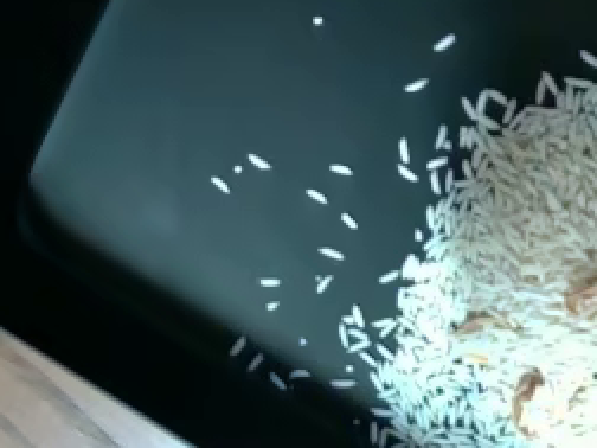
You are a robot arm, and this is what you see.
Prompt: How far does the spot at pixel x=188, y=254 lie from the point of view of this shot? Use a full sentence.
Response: The distance between the lens and the spot at pixel x=188, y=254 is 0.23 m.

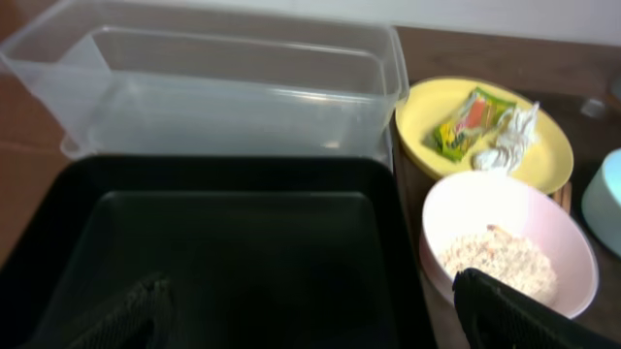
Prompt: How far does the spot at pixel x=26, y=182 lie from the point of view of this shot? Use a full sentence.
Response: The distance between the lens and the spot at pixel x=26, y=182 is 0.29 m.

